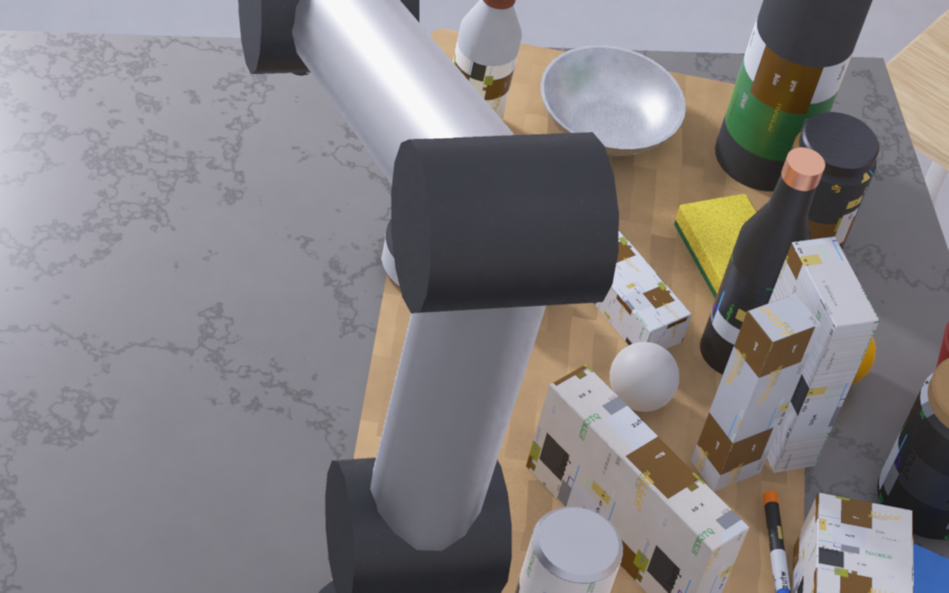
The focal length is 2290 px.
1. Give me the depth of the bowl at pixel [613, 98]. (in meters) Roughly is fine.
2.1
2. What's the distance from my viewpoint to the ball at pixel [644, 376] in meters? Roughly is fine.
1.8
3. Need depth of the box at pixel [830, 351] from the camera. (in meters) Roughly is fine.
1.7
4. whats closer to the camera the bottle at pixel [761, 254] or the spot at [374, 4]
spot at [374, 4]
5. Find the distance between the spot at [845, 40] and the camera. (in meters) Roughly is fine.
1.9
